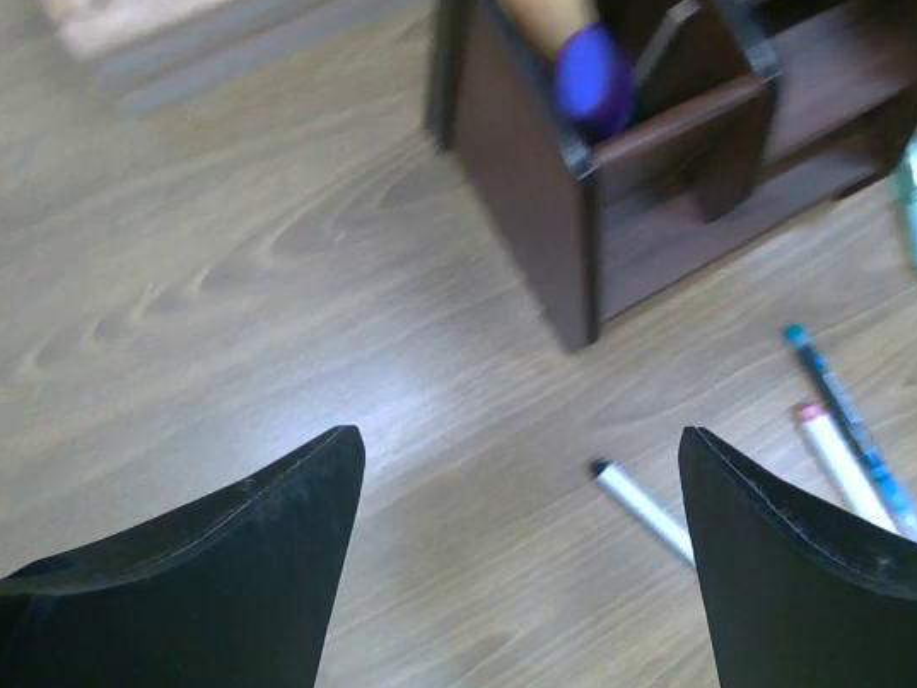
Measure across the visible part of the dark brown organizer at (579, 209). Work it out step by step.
Real size ≈ 22.4 cm
Edges: (439, 145), (904, 145)
Size in pixels = 904 - 439 = 465 px
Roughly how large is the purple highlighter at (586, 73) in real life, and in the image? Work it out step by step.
Real size ≈ 3.5 cm
Edges: (566, 42), (623, 129)
Size in pixels = sqrt((623 - 566)^2 + (129 - 42)^2) = 104 px
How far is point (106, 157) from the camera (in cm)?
31.3
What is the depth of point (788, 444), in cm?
34.8
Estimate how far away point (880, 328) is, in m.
0.366
